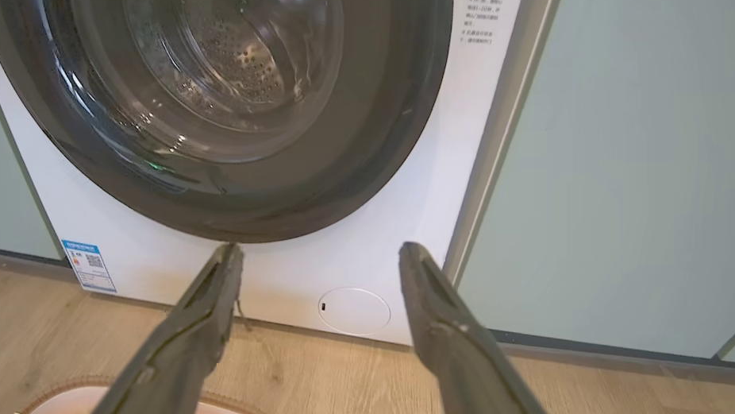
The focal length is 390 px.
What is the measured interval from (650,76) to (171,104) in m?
0.520

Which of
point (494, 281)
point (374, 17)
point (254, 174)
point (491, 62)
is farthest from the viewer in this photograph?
point (494, 281)

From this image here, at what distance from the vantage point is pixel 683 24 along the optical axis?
0.386 m

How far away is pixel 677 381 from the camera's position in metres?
0.710

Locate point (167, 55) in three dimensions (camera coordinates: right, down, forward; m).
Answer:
(-0.231, -0.176, 0.420)

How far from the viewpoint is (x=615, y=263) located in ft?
1.814

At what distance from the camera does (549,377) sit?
2.239ft

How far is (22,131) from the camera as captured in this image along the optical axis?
456 mm

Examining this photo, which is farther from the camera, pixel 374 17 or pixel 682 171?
pixel 682 171

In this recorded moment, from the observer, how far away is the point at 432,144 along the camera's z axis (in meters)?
0.444

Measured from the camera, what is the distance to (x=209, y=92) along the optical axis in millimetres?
442

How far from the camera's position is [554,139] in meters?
0.453

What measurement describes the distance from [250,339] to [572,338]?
0.503 metres

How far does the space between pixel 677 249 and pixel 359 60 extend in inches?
18.51

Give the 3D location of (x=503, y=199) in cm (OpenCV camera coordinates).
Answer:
(16.3, -1.0, 49.9)

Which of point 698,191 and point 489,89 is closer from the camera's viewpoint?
point 489,89

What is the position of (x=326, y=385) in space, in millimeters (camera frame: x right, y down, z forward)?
(-63, 270, 601)

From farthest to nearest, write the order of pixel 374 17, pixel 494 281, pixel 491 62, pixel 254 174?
pixel 494 281 → pixel 254 174 → pixel 491 62 → pixel 374 17

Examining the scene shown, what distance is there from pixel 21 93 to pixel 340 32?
375mm

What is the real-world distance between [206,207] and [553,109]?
0.408 m

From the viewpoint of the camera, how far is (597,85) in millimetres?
419

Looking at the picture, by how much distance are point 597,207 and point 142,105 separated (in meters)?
0.564

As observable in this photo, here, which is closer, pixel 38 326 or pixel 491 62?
pixel 491 62
